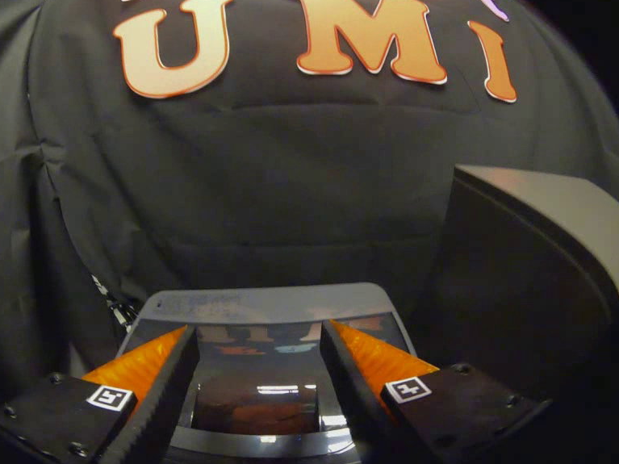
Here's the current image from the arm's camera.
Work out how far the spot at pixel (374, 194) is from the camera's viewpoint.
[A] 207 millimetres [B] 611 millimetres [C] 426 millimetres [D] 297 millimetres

B

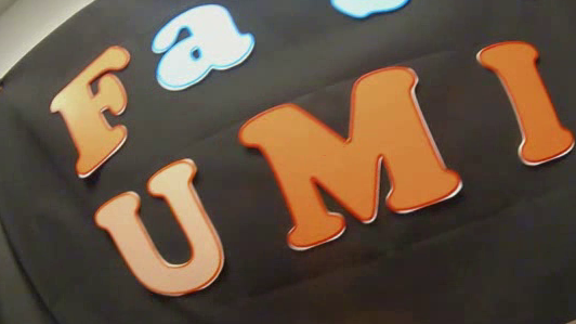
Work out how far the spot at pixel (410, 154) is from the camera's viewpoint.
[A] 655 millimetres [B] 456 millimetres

A

